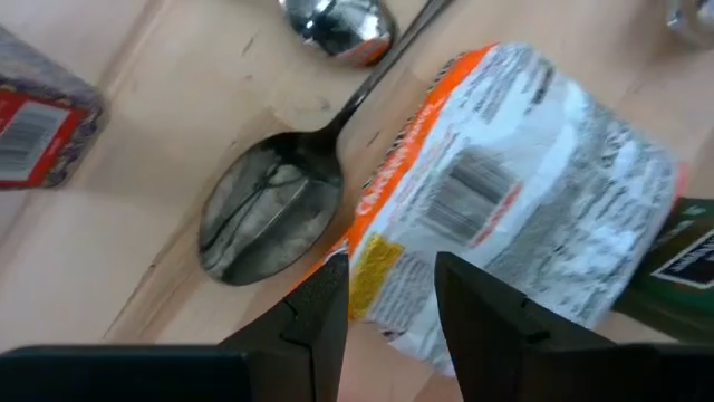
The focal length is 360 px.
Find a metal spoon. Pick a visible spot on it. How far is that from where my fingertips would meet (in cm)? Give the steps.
Where the fingertips would meet: pixel (393, 267), depth ≈ 11.0 cm
Metal spoon: pixel (346, 27), depth ≈ 14.0 cm
Forward = object depth − fingertip depth = 14.0 − 11.0 = 3.0 cm
Right of the fingertips ≈ -1.6 cm
Down from the fingertips ≈ -8.8 cm
Total distance = √(forward² + right² + down²) = √(3.0² + (-1.6)² + (-8.8)²) = 9.4 cm
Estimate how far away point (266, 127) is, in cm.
15.2
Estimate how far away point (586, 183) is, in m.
0.127
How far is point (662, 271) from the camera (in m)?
0.137
